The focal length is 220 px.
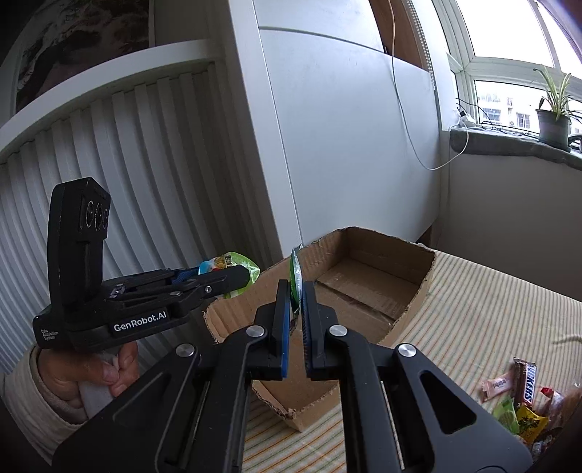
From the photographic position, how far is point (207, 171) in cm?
34.6

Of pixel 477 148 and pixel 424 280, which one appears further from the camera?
pixel 477 148

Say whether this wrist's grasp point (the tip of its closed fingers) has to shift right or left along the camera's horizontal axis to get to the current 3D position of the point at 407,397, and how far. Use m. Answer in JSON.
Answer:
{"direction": "right", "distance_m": 0.034}

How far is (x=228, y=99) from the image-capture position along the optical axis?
0.854 feet

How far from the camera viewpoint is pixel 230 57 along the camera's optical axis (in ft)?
0.67

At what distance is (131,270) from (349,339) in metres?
0.38

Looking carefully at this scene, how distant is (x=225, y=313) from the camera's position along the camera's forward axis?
255 mm

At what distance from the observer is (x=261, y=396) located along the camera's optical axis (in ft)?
0.45

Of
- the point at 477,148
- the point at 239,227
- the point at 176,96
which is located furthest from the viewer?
the point at 477,148

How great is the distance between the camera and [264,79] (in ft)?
0.74

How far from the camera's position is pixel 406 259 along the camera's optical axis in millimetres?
287

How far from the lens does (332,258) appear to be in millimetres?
359

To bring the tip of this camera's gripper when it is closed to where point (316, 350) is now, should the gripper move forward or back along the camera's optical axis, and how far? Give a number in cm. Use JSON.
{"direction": "back", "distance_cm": 5.7}

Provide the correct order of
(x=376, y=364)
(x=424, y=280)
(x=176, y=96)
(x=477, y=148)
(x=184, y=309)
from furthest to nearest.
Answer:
(x=477, y=148) > (x=176, y=96) > (x=424, y=280) > (x=184, y=309) > (x=376, y=364)

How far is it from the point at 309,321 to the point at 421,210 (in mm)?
632

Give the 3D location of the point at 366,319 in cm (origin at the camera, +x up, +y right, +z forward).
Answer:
(-11.2, 9.3, 25.4)

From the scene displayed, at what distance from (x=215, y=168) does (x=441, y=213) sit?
0.75 m

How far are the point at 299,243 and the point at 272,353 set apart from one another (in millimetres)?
253

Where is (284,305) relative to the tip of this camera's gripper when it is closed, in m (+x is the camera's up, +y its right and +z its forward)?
(0.003, -0.005, -0.032)

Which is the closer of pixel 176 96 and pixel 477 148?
pixel 176 96

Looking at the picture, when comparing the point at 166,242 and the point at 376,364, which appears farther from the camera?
the point at 166,242

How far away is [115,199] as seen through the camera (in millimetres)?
269

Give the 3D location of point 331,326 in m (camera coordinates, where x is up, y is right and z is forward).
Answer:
(-0.038, 0.016, 0.082)

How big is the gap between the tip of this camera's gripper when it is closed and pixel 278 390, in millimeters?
142

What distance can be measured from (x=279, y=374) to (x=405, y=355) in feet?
0.15

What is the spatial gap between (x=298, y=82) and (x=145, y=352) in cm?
55.5

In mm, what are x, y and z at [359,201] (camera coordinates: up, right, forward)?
(52, 121, 392)
